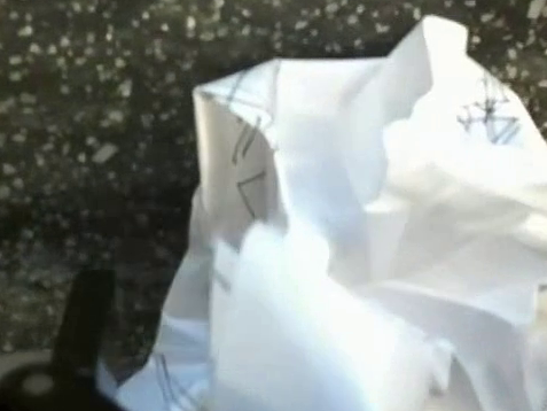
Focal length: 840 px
What is the distance between the surface at x=374, y=5 and the surface at x=84, y=405, measured point to point? In millimeters, please. Just the number.
=> 88
What distance separates the surface at x=45, y=278 from the camera? In millimeters, please. Just the number.
=> 177
Seen from the camera, which is farther off, the surface at x=84, y=405 or the surface at x=368, y=90?
=> surface at x=368, y=90
Give the depth of the surface at x=31, y=60 relative to the camera. In millimeters, please. Just the number.
=> 147
The surface at x=374, y=5 — depth? In millimeters, please. Just the number.
=> 153
What distance is the surface at x=537, y=116 from the camera at? In millimeters, please. Just the number.
=> 176
